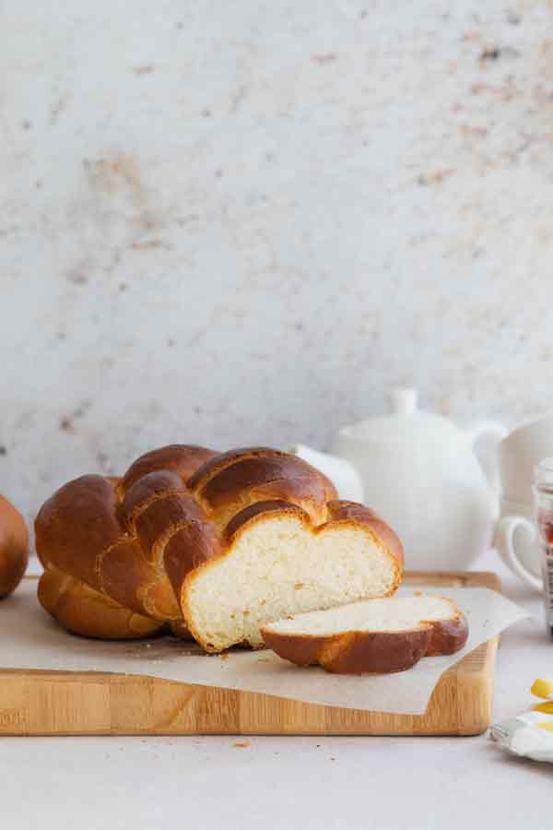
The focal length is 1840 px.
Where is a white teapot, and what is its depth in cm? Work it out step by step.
Location: (418, 481)
Edges: (347, 426), (490, 539)
Apparent span = √((490 − 347)² + (539 − 426)²) = 182 px
True span ≈ 12.4 cm
Depth = focal length × true span ÷ apparent span = 1840 × 12.4 ÷ 182 = 125.4 cm
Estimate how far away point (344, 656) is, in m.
1.000
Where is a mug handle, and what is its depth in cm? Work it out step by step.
Location: (510, 549)
Edges: (505, 515), (536, 590)
Apparent span = √((536 − 505)² + (590 − 515)²) = 81 px
True span ≈ 5.3 cm
Depth = focal length × true span ÷ apparent span = 1840 × 5.3 ÷ 81 = 120.4 cm
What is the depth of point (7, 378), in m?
1.418
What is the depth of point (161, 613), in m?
1.070
